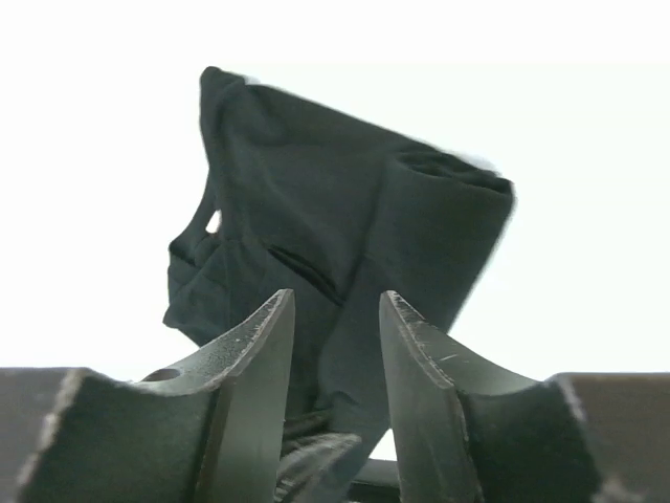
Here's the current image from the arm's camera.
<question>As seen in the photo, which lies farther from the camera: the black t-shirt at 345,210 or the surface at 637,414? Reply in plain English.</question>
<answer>It's the black t-shirt at 345,210.</answer>
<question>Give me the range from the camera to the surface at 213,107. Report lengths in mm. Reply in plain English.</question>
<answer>About 298 mm.</answer>
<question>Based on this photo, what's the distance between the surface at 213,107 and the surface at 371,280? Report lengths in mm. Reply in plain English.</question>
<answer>Around 170 mm, point to point.</answer>
